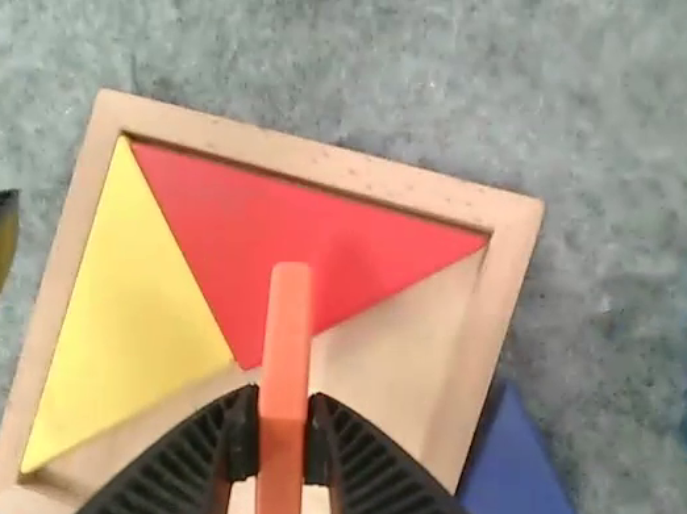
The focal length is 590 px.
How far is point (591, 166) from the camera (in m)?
0.147
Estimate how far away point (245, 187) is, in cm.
15.3
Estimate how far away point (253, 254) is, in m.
0.152
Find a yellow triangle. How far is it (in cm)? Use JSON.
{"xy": [140, 334], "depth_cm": 15.6}
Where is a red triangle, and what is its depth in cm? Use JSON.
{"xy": [238, 221], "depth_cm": 15.3}
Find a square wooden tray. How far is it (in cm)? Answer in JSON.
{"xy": [411, 363], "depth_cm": 14.7}
